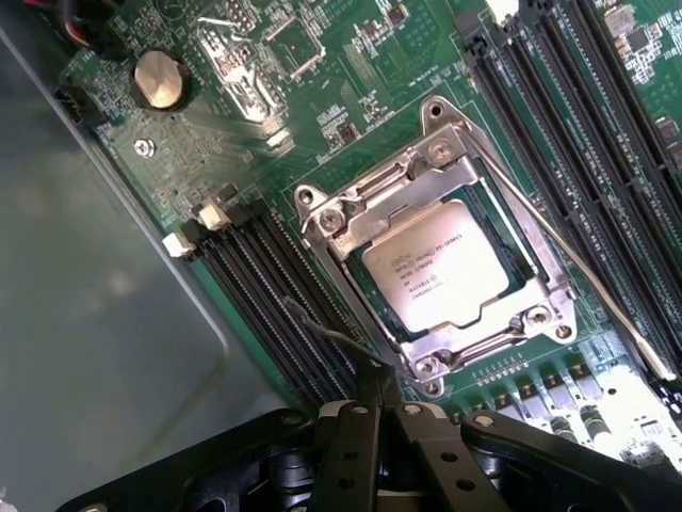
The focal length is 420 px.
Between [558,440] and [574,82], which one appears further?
[574,82]

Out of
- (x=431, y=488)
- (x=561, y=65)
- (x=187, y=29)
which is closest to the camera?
(x=431, y=488)

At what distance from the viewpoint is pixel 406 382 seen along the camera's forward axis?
175mm

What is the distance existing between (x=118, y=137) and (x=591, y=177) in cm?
17.7

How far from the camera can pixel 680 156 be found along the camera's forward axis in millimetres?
131

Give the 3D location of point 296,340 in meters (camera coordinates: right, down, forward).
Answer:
(-0.019, 0.034, 0.179)

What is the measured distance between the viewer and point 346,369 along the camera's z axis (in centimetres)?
17.9

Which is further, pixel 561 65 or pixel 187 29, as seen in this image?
pixel 187 29

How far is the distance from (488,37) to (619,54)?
41mm

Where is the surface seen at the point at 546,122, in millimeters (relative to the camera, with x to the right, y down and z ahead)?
(66, -45, 134)

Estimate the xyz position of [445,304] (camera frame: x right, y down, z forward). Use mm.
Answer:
(39, 16, 155)

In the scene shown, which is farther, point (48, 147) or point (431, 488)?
point (48, 147)

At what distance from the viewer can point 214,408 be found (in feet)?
0.521

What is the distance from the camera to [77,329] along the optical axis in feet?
0.420

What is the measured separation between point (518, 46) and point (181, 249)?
0.134m

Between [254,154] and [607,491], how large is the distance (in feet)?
0.472

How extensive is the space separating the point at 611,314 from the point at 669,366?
0.028 m

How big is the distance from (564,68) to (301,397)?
16.1 centimetres

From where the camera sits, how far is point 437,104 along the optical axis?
14.2cm

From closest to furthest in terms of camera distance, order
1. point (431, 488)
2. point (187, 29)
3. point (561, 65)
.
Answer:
point (431, 488), point (561, 65), point (187, 29)

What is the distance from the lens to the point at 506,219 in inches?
5.70

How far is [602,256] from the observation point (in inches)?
5.60

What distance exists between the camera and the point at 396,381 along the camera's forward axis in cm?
13.6
